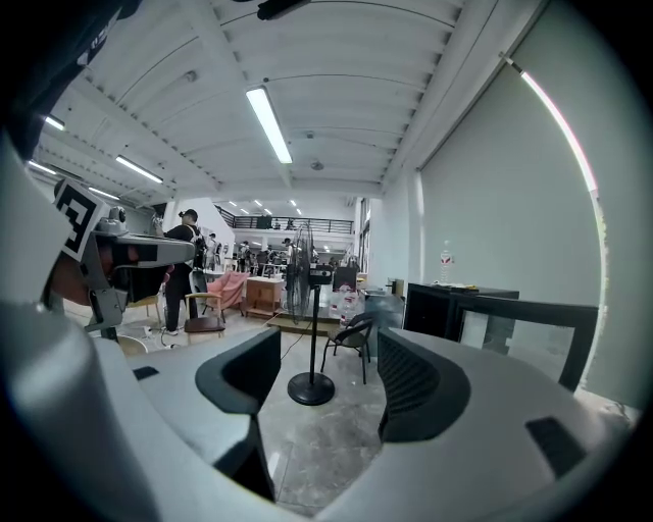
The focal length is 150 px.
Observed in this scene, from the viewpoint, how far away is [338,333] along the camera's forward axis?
1375mm

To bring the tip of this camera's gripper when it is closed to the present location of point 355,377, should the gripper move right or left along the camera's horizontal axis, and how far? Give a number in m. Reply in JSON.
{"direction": "right", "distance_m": 0.293}

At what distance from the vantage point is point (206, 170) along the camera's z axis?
268.9cm

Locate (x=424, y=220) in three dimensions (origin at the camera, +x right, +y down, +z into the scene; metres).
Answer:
(1.332, -0.475, 1.876)

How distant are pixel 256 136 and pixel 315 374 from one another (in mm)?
3289

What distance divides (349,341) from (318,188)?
10.013 ft

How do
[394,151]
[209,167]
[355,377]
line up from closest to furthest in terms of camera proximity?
1. [355,377]
2. [394,151]
3. [209,167]

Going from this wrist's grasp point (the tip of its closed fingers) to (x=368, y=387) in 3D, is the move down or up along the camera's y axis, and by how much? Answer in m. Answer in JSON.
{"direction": "down", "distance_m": 1.227}

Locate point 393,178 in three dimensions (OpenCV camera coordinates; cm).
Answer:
(124.5, -146.1, 262.0)

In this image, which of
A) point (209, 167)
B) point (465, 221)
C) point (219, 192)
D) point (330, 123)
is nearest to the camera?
point (465, 221)

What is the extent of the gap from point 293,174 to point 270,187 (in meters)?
0.604

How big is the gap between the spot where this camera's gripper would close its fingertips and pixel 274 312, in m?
3.099

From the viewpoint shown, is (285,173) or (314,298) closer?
(314,298)

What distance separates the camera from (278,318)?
2665mm

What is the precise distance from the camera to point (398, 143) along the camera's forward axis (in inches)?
76.10

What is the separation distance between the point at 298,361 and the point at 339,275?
226.9cm

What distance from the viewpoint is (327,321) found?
106.65 inches

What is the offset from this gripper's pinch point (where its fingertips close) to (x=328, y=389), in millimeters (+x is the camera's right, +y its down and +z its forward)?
(5, 1138, 983)

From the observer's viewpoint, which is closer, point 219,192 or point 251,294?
point 251,294

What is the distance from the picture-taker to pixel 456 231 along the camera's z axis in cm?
124.6

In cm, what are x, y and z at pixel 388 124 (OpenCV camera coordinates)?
(81.7, -178.0, 162.8)

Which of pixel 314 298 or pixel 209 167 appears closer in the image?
pixel 314 298

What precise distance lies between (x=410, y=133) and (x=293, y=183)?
2565mm

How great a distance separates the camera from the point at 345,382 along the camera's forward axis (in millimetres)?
1247

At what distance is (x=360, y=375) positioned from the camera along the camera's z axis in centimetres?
136.8

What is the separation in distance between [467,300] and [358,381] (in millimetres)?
1480

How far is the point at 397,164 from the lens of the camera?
221.3cm
